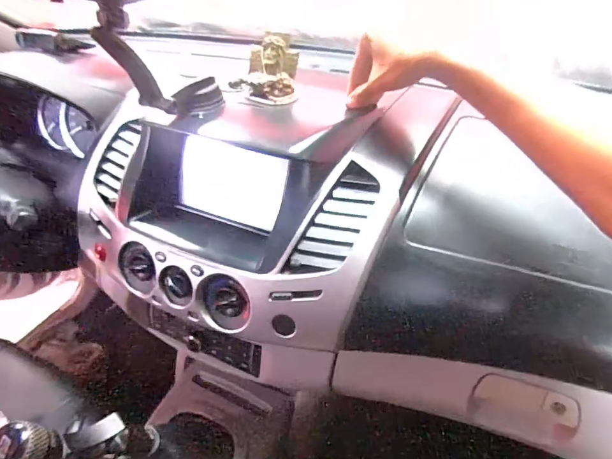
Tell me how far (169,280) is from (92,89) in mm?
324

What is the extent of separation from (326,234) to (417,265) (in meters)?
0.098

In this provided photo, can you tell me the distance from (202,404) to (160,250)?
350mm

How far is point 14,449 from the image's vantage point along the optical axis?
1.063 feet

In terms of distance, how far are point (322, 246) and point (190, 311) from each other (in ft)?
0.569

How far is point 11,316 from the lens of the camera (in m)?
1.166

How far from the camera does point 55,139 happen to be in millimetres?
745

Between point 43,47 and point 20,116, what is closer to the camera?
point 43,47

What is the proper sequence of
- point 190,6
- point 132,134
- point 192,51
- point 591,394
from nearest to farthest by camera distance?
point 591,394
point 132,134
point 192,51
point 190,6

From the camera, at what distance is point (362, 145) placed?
1.529 ft

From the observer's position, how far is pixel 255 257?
17.29 inches

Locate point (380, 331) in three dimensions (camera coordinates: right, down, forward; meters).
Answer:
(0.081, 0.110, 0.441)

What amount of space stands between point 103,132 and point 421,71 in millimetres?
429

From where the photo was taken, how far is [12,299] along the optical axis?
1158 millimetres

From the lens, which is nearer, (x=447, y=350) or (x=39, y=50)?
(x=447, y=350)

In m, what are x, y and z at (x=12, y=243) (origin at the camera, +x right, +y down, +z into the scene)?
(-0.421, 0.021, 0.584)

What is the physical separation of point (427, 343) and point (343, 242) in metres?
0.151

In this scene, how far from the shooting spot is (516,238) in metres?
0.417

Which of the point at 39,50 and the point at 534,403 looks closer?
the point at 534,403

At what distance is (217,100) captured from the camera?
49.1 centimetres

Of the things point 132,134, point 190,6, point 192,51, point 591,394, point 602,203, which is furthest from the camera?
point 190,6

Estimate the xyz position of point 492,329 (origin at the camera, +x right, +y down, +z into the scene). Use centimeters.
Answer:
(20.0, 10.7, 43.6)

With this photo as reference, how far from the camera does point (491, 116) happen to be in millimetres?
363
